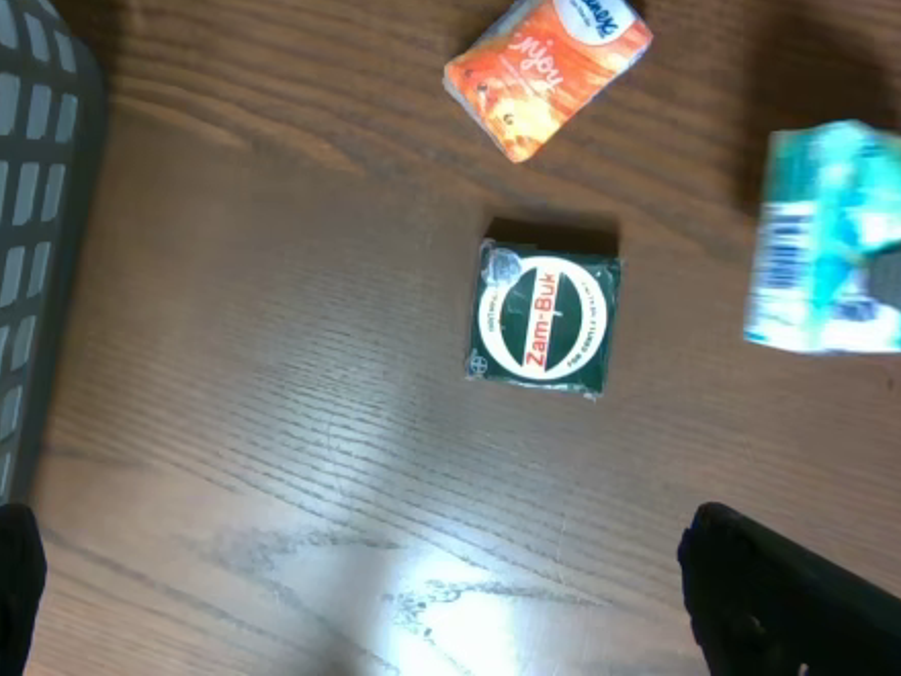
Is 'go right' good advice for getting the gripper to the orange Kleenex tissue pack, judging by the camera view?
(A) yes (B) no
A
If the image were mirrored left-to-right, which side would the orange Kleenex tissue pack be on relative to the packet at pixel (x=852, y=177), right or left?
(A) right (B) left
A
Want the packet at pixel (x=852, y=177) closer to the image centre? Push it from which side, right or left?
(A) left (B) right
B
